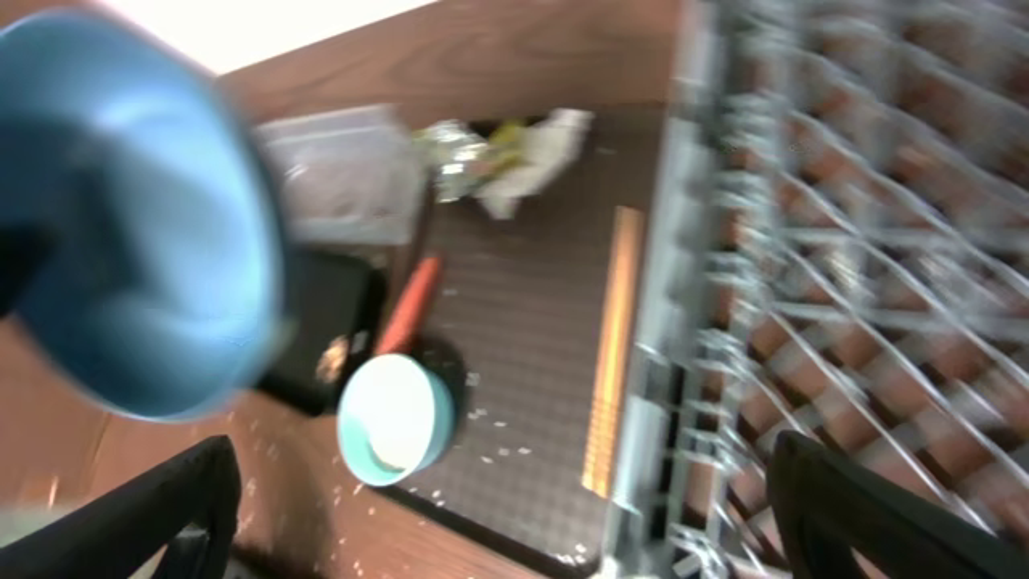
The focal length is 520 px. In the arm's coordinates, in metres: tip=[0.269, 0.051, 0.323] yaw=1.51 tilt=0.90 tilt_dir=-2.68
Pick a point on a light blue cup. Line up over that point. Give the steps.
Light blue cup: pixel (391, 369)
Where the gripper would land: (760, 464)
Gap right in the image ≈ -0.318 m
Gap up in the image ≈ 0.086 m
Image right, in the arm's axes = (cos(yaw), sin(yaw)) = (cos(1.51), sin(1.51)) = (0.061, 0.998)
Image up, in the arm's axes = (-sin(yaw), cos(yaw)) = (-0.998, 0.061)
Move = gap right × image right + gap up × image up = -0.318 × (0.061, 0.998) + 0.086 × (-0.998, 0.061) = (-0.105, -0.312) m
Goal = tip + move = (0.269, 0.051) + (-0.105, -0.312) = (0.164, -0.261) m
Length of the move = √((-0.105)² + (-0.312)²) = 0.329 m
Already lined up (within 0.02 m)? 0.329 ≥ 0.02, so no
